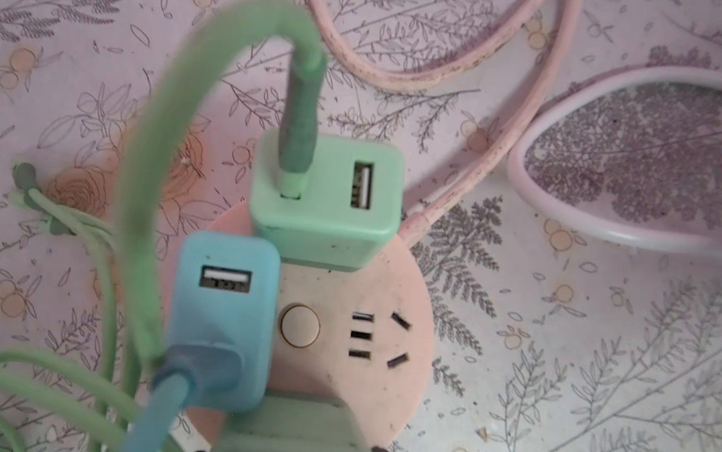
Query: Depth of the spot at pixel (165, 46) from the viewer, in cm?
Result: 16.2cm.
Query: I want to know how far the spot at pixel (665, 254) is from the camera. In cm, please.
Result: 20.4cm.
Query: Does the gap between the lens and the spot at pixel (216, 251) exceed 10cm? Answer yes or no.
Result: No.
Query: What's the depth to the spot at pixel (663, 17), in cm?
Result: 22.5cm.
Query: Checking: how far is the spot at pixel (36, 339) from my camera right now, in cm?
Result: 12.6cm.
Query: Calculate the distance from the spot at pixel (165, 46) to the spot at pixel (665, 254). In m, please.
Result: 0.258m.
